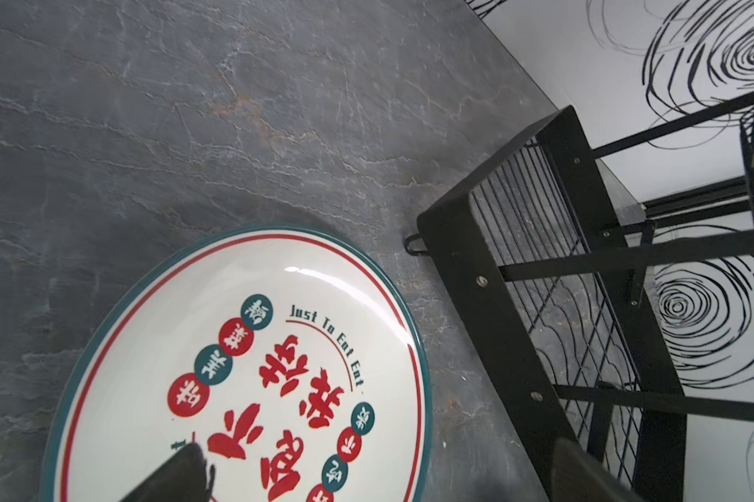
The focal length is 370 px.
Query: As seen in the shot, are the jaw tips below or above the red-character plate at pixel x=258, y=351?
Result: below
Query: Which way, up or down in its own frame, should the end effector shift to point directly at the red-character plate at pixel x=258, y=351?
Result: down
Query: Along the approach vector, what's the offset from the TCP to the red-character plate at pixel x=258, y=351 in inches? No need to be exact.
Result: 4
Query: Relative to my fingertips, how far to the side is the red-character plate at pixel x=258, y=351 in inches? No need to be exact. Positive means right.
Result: -3
